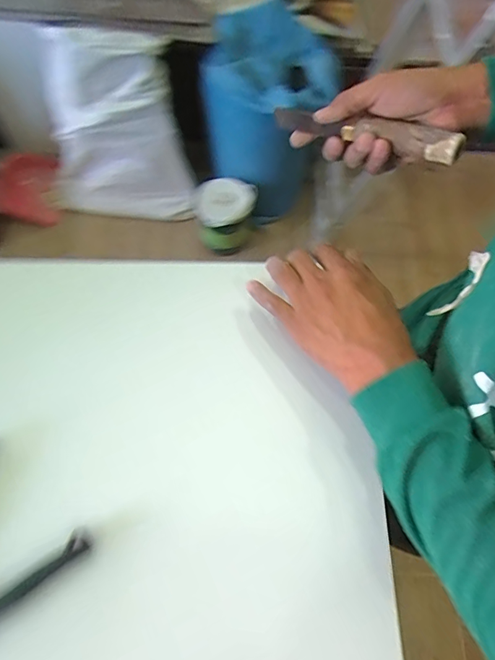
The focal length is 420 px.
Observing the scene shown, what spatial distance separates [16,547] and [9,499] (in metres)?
0.04

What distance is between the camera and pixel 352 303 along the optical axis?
1.193 feet

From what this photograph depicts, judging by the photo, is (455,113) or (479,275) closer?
(479,275)

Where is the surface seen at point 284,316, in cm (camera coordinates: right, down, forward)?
(3.4, -1.2, 39.8)

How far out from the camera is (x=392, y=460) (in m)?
0.32

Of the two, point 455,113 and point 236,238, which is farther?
point 236,238

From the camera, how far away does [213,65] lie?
47.21 inches

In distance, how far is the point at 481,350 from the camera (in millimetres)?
302

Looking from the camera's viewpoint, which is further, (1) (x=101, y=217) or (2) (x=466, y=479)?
(1) (x=101, y=217)

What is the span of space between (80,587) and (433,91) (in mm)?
575

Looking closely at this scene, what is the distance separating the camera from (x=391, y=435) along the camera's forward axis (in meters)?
0.32

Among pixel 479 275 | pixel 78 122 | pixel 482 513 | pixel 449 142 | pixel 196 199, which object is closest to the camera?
pixel 482 513

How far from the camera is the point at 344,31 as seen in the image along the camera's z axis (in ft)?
4.49

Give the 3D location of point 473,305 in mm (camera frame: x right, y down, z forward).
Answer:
(180, -20, 339)

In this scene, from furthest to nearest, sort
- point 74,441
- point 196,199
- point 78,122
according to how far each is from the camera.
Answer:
point 196,199, point 78,122, point 74,441

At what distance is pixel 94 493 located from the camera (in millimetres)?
448

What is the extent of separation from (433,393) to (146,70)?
1.23m

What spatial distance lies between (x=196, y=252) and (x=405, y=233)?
84.3 centimetres

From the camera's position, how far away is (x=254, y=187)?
4.606 feet

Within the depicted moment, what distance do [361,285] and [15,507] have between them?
0.38 metres

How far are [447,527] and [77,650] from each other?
35.0 cm

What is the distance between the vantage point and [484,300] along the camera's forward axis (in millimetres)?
325

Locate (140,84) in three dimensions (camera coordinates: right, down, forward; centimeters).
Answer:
(-30.0, -69.0, 119.5)
